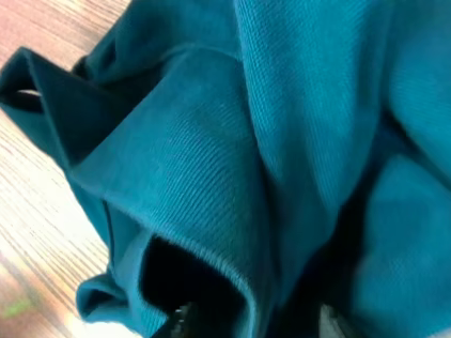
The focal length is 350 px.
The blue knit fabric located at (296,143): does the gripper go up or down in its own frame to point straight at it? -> up
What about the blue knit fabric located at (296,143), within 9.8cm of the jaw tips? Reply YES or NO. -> YES
